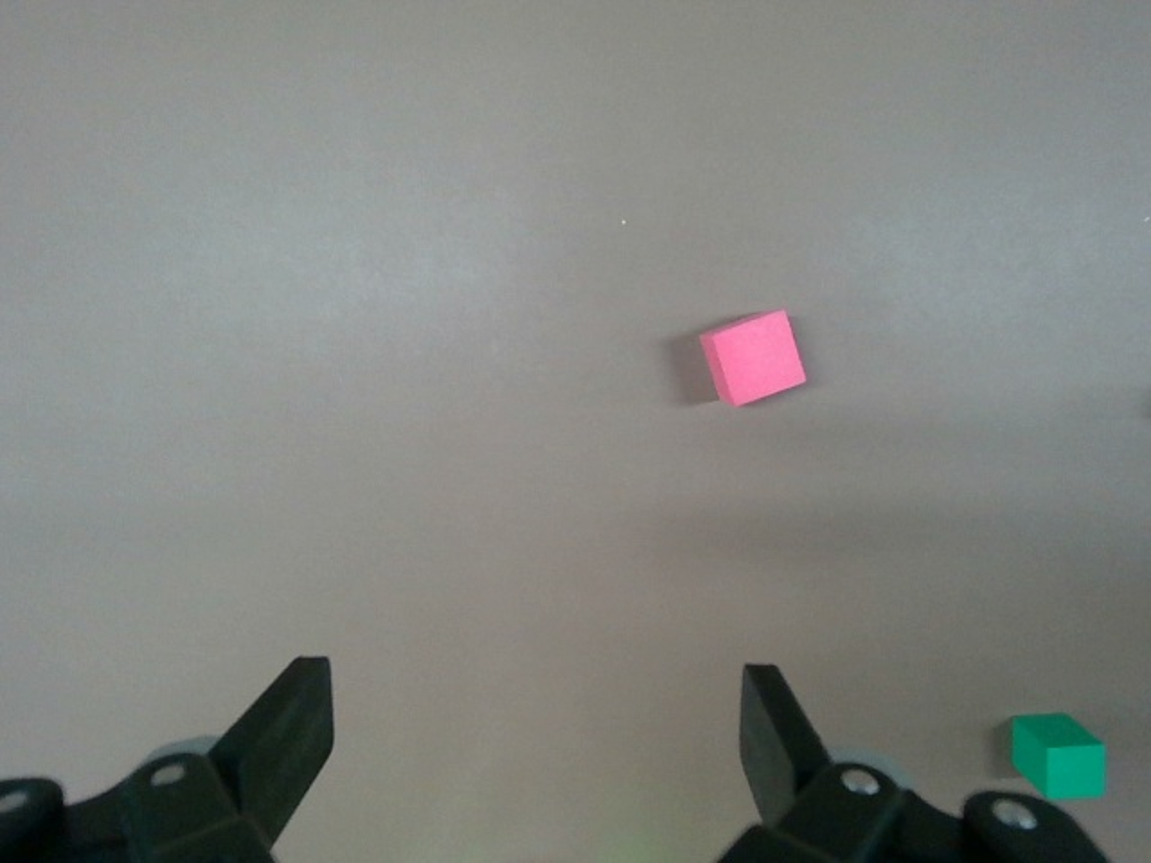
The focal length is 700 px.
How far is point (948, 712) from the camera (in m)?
0.64
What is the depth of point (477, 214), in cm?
58.1
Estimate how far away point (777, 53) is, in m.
0.56
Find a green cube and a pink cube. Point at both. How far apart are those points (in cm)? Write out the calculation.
Green cube: pixel (1056, 754), depth ≈ 59.5 cm
Pink cube: pixel (752, 355), depth ≈ 53.8 cm
Difference in the image plane ≈ 43.6 cm
Depth difference = 59.5 − 53.8 = 5.7 cm
Straight-line distance = √(difference in the image plane² + depth difference²) = √(43.6² + 5.7²) = 44.0 cm
